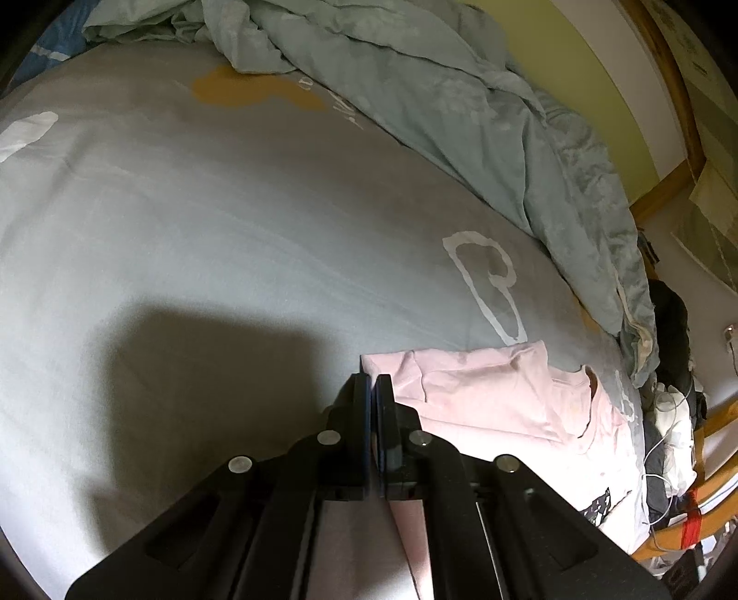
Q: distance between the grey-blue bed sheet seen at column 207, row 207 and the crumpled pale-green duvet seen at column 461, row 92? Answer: 35.5 centimeters
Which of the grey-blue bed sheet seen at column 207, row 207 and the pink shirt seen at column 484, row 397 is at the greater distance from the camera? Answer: The pink shirt
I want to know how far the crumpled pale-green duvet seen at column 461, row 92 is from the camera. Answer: 28.0 centimeters
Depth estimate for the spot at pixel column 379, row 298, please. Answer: 14.6 centimeters
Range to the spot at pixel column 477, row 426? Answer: 12.7 centimeters
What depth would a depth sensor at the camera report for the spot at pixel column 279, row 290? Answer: 11.3 centimeters
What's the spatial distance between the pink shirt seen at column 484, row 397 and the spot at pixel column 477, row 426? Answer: 1.9 centimeters
